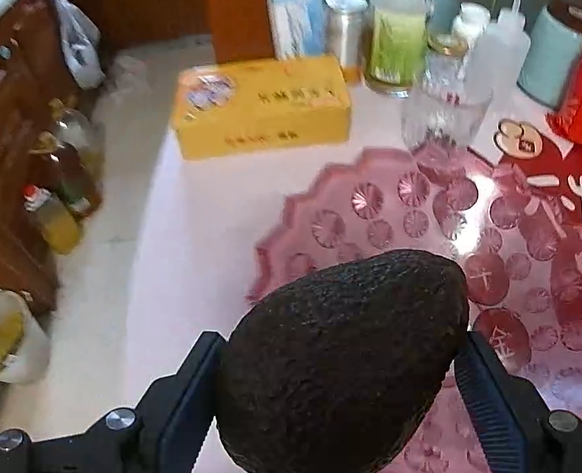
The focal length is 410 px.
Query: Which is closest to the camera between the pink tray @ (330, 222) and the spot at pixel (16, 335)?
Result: the pink tray @ (330, 222)
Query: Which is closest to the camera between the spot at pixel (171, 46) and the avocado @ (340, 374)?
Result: the avocado @ (340, 374)
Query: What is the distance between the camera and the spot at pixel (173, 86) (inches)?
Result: about 66.8 in
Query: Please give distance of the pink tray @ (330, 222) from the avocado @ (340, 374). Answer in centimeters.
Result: about 29.1 cm
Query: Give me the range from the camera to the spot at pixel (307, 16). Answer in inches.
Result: about 17.4 in
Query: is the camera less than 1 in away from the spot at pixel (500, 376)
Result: no
